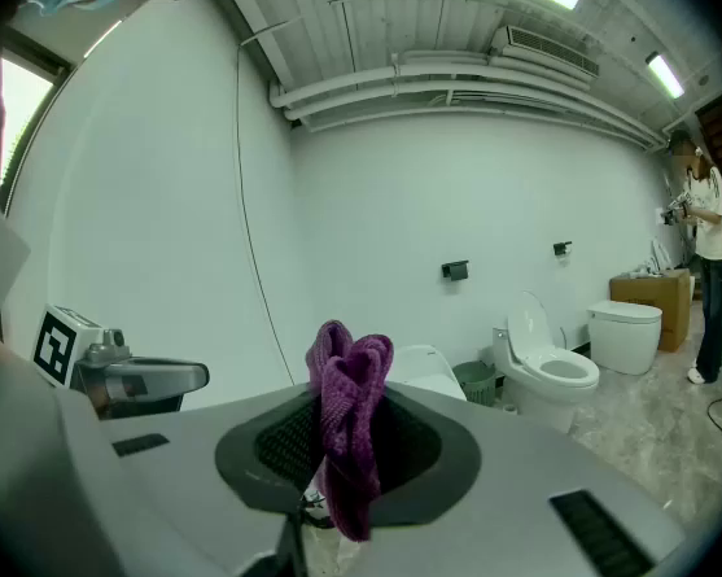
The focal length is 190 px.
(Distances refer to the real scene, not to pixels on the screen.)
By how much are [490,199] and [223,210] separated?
1851mm

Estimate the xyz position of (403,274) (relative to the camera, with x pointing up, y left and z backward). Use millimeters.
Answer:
(108, -326, -1473)

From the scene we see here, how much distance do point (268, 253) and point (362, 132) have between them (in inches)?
54.66

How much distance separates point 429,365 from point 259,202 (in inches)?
54.07

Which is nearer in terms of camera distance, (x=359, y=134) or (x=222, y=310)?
(x=222, y=310)

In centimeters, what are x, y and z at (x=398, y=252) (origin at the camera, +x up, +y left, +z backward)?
(27.7, -28.9, -147.3)

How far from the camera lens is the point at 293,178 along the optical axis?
1.503 meters

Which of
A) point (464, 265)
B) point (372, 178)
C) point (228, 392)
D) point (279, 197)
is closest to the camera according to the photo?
point (228, 392)

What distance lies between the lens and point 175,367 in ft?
0.459

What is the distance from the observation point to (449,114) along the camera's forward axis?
1.389 metres

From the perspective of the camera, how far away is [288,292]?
1155mm

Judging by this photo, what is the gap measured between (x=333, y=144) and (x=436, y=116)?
100.4 centimetres

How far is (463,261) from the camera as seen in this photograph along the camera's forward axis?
4.389ft

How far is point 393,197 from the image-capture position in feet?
4.803

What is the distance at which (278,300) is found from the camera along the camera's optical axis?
3.324 ft

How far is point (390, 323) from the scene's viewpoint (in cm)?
149.2

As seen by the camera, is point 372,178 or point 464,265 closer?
point 464,265
